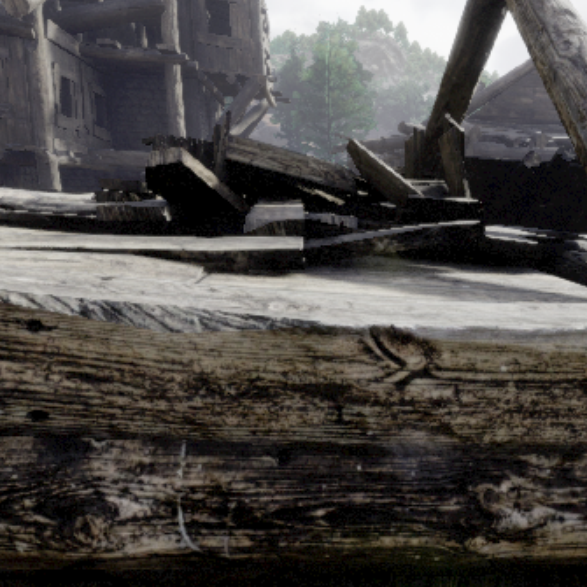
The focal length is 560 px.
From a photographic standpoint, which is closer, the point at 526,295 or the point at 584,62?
the point at 526,295

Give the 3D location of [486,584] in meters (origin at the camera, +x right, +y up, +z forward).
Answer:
(0.64, -0.97, 1.70)

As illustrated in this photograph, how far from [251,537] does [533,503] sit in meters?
0.84

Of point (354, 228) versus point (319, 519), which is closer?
point (319, 519)

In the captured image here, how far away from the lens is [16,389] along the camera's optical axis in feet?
5.49

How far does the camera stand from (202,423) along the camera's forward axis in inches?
65.1

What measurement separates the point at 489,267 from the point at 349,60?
35131 mm

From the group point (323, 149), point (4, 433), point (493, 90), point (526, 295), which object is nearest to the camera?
point (4, 433)

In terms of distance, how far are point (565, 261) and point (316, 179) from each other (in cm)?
212

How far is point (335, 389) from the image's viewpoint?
1600 mm

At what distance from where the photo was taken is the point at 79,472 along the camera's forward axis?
1633 mm

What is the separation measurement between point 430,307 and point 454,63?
612 cm

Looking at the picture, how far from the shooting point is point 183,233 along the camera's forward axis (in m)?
4.10

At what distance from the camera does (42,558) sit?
5.36 ft

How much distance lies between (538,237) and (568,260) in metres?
0.31

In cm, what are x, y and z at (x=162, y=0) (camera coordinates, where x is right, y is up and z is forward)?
(-326, 771, 1677)

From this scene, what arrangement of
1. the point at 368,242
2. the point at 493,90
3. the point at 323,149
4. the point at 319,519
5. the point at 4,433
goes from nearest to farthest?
the point at 319,519 < the point at 4,433 < the point at 368,242 < the point at 493,90 < the point at 323,149

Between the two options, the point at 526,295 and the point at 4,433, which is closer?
the point at 4,433

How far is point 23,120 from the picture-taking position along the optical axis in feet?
49.4

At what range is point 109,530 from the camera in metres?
1.60

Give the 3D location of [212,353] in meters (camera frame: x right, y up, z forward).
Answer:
(-0.21, -0.17, 1.63)

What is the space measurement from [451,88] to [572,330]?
21.5 ft

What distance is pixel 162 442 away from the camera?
65.3 inches
